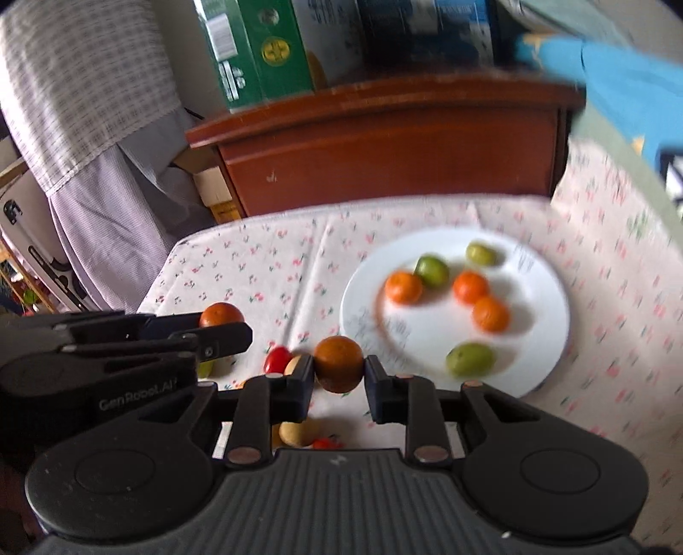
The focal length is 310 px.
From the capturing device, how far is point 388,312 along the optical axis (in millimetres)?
282

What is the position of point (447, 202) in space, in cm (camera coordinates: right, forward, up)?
(14.1, 38.0, 10.7)

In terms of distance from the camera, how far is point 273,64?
10.82 inches

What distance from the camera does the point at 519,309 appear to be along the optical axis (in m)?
0.249

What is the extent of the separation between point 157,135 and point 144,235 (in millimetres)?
204

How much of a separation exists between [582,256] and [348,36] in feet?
1.518

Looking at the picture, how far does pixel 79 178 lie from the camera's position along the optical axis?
1.416 feet

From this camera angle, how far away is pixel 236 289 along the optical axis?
0.361 metres

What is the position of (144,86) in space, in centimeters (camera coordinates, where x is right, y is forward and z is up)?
(-37.7, 44.2, 39.1)

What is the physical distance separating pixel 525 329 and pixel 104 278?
29.42 inches

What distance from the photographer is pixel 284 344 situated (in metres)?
0.288

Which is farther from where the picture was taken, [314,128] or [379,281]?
[314,128]

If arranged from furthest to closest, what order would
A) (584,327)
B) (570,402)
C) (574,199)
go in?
1. (574,199)
2. (584,327)
3. (570,402)

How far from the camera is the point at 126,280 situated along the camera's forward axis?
58.2cm

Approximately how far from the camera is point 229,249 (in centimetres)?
42.3

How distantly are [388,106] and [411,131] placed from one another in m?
0.046

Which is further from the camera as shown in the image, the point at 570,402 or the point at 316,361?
the point at 570,402

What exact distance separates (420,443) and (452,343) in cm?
19.9

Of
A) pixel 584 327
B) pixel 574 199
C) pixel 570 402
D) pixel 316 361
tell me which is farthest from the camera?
pixel 574 199

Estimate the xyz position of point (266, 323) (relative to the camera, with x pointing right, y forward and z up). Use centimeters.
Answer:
(-7.1, 31.2, -3.8)

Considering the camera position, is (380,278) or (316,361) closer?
(316,361)

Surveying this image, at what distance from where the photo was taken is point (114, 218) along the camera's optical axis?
0.505 m
